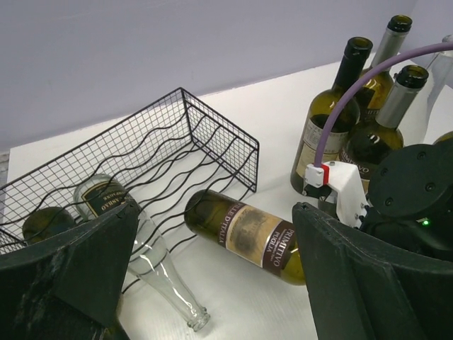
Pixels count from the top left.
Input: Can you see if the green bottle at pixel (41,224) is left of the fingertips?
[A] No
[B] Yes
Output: B
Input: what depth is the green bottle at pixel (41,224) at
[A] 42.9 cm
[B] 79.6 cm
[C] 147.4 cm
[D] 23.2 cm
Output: A
